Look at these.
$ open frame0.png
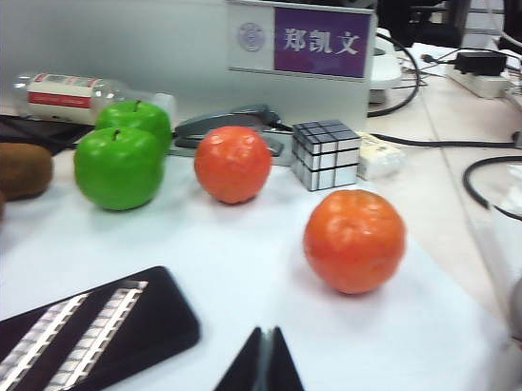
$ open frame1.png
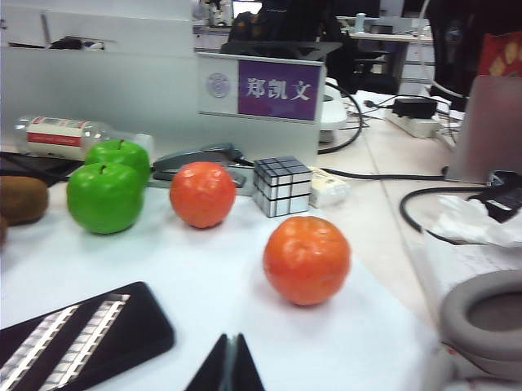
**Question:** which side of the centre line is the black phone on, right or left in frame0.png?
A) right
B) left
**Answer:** B

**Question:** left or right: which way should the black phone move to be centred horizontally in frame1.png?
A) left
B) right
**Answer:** B

